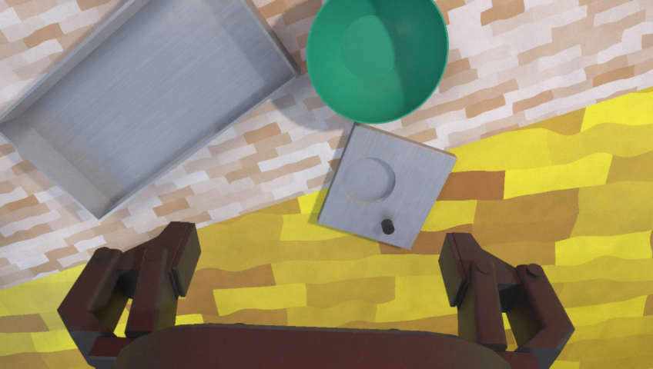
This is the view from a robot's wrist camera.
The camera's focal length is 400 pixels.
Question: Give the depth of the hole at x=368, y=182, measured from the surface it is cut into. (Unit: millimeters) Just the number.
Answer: 6

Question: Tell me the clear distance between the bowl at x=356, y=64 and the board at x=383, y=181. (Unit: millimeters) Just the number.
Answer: 17

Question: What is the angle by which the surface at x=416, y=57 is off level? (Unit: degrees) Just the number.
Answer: 43

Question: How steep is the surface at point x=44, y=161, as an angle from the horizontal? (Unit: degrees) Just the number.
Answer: 90

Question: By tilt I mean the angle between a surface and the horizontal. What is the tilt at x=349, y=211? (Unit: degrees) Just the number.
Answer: 0

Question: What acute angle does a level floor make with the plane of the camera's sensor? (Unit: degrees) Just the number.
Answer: 26

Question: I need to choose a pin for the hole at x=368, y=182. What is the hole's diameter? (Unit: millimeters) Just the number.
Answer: 40

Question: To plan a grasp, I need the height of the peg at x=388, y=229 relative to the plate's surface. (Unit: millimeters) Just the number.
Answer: 8

